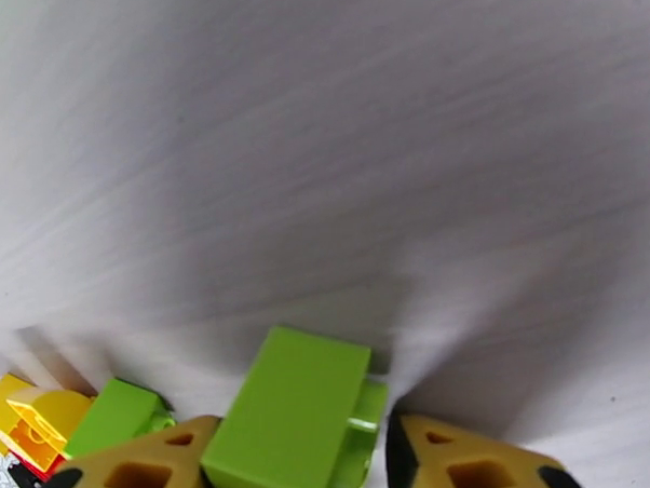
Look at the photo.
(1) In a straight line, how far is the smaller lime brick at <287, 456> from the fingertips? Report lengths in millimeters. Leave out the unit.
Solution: 30
